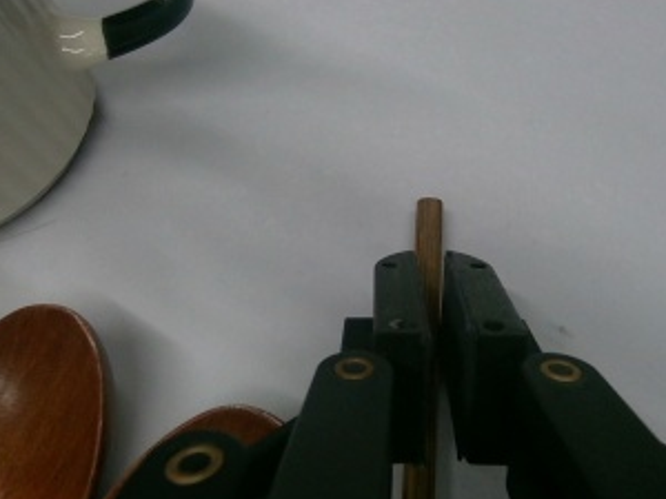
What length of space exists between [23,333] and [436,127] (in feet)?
0.363

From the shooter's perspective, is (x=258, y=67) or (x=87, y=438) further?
(x=258, y=67)

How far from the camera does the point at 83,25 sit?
0.401 feet

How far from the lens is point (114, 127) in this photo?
5.65 inches

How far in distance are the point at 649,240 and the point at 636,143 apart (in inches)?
1.24

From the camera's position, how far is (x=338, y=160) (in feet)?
0.441

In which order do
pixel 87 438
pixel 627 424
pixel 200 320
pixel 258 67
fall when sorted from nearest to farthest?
pixel 627 424 < pixel 87 438 < pixel 200 320 < pixel 258 67

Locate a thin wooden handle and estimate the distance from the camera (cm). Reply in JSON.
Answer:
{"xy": [427, 222], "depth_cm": 12.3}

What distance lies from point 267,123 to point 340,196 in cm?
3.2

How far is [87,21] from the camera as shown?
0.123 m

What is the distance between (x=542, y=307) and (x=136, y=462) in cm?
9.8

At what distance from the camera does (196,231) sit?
12.8 centimetres

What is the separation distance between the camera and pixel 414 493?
0.265 feet

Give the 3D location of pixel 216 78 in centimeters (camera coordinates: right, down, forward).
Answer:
(-3.4, -5.1, 14.9)

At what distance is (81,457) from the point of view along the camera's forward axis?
0.316 feet

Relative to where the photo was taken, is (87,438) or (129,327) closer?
(87,438)

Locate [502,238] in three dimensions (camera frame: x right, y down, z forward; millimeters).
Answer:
(44, -3, 121)

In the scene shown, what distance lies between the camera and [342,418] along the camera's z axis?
5.9cm
